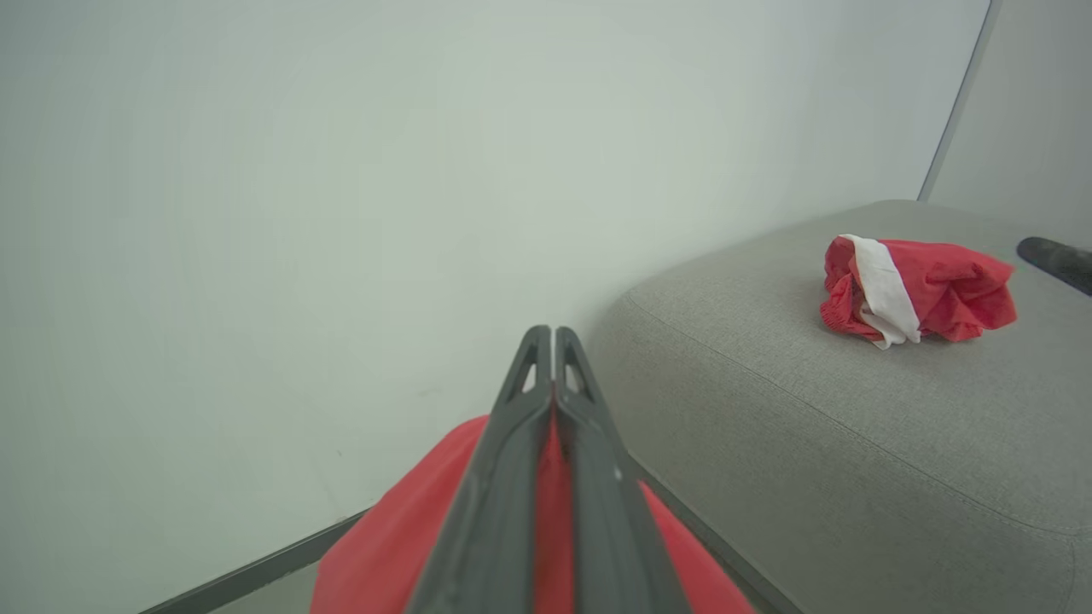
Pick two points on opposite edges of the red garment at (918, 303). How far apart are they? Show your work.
Real size ≈ 10.5 cm
Edges: (915, 342), (925, 243)
Size in pixels = √((925 − 915)² + (342 − 243)²) = 100 px
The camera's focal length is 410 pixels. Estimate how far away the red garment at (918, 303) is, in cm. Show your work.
Depth = focal length × real size / size in pixels = 410 × 10.5 / 100 = 43.0 cm
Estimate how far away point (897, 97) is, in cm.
94.6
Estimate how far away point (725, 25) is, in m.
0.58
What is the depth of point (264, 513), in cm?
51.6
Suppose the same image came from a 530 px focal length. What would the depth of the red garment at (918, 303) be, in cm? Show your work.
Depth = focal length × real size / size in pixels = 530 × 10.5 / 100 = 55.6 cm
